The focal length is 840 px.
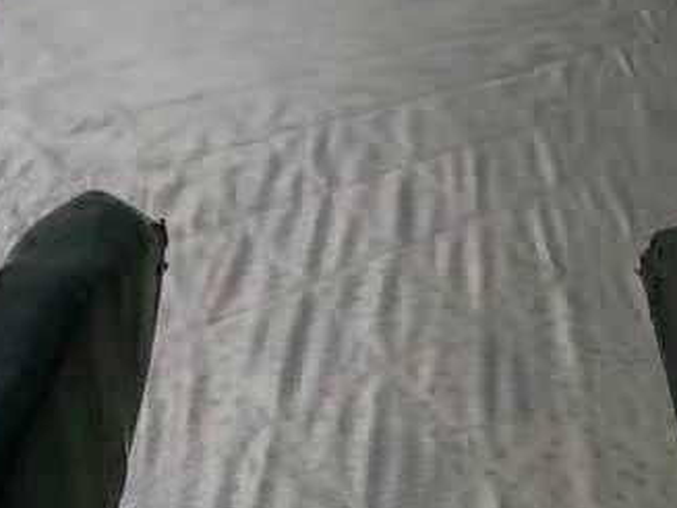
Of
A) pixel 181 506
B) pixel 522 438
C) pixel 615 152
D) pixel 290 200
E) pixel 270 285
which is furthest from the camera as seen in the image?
pixel 615 152

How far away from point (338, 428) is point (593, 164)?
424mm

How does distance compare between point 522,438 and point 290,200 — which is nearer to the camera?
point 522,438

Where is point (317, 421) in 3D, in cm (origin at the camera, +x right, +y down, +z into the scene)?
(-1.3, 10.7, 54.6)

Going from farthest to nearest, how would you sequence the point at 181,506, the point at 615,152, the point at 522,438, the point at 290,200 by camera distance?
the point at 615,152, the point at 290,200, the point at 522,438, the point at 181,506

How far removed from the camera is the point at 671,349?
0.102 meters

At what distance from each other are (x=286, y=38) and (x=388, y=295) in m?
0.412

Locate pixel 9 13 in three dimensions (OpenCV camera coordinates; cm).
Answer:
(-36.0, -26.2, 90.5)

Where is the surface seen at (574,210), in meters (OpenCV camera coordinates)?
(0.213, -0.039, 0.763)

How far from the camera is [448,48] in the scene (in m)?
0.970

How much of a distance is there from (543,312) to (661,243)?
563mm

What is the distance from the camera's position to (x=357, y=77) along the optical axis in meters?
0.891

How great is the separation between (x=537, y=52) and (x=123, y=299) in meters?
0.971

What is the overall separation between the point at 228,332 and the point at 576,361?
25.2cm

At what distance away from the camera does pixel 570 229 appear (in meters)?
0.740

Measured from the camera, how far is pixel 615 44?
103.8 centimetres

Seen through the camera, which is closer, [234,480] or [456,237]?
[234,480]

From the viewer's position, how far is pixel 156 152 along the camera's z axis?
0.746m

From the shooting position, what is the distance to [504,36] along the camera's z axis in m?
1.013

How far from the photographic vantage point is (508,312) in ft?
2.127

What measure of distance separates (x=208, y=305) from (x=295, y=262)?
82mm

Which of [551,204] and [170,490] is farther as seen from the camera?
[551,204]

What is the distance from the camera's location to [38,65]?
83.2 cm
